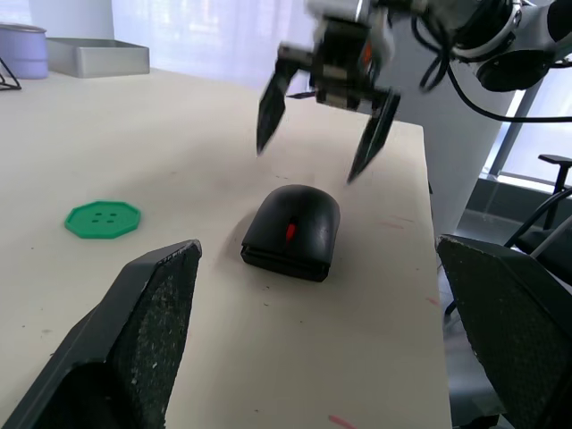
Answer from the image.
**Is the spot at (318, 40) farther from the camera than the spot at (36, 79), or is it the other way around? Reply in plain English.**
The spot at (36, 79) is further.

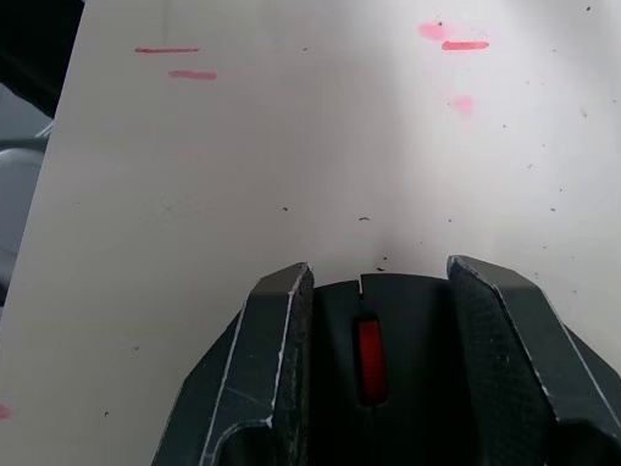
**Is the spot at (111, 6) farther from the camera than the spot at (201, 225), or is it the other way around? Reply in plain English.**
The spot at (111, 6) is further.

